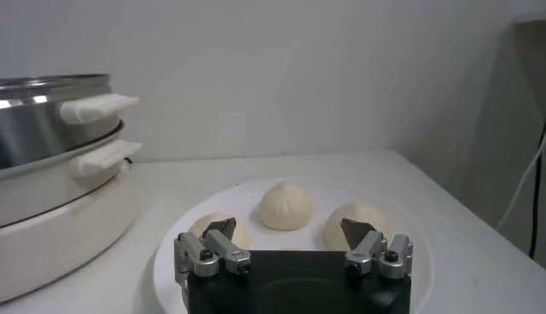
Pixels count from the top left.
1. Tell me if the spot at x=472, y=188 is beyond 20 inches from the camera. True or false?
True
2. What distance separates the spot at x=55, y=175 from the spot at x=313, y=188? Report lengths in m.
0.357 metres
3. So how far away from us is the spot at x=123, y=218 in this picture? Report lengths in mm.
393 millimetres
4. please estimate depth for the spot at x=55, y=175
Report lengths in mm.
288 millimetres
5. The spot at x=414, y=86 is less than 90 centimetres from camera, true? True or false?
True
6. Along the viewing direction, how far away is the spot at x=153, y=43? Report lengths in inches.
22.8 inches
